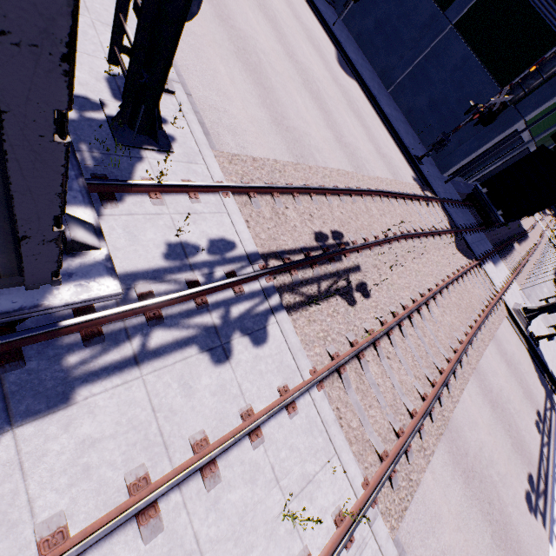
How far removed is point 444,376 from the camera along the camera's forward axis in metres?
8.08

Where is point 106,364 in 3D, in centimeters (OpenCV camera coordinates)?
(-215, 108, 349)

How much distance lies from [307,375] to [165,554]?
9.99 feet

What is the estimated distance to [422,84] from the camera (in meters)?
20.1

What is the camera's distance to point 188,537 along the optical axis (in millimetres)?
3229

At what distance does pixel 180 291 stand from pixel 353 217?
6.91m

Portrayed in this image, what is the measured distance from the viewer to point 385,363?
6.90 m

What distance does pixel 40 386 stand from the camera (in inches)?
120

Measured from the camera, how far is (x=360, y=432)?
18.0 feet

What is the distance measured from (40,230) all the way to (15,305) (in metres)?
0.87

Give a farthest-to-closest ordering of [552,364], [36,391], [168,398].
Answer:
[552,364], [168,398], [36,391]

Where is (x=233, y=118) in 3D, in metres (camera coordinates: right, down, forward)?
(-1.29, -4.59, 8.01)

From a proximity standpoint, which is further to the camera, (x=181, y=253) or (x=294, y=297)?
(x=294, y=297)

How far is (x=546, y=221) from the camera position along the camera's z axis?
6725 centimetres

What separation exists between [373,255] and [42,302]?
28.0 ft

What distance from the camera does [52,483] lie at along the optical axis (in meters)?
2.80

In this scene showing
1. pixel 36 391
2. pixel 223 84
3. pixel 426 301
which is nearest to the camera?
pixel 36 391

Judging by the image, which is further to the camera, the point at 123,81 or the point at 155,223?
the point at 123,81

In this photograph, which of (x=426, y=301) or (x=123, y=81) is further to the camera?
(x=426, y=301)

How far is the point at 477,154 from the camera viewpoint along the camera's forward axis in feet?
62.5

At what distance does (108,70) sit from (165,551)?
26.1ft

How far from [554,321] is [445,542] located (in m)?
26.5

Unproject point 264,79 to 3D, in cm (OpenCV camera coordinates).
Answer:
(-50, -738, 1034)
